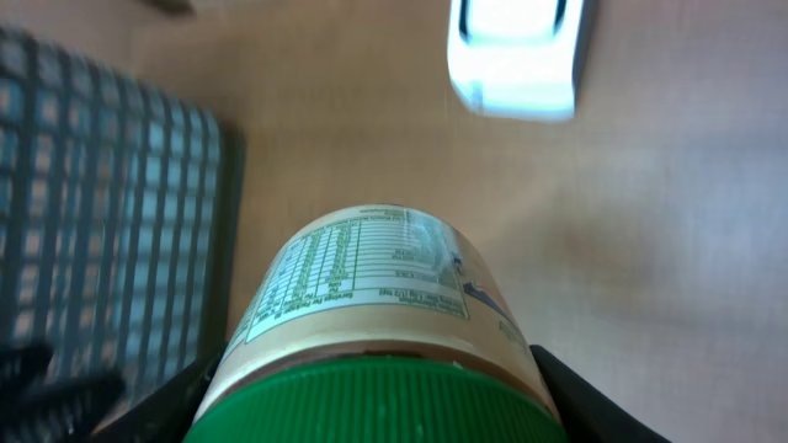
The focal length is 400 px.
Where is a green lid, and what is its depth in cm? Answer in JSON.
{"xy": [365, 399], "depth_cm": 5.5}
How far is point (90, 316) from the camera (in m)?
0.37
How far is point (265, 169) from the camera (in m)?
0.48
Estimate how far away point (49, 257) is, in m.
0.34
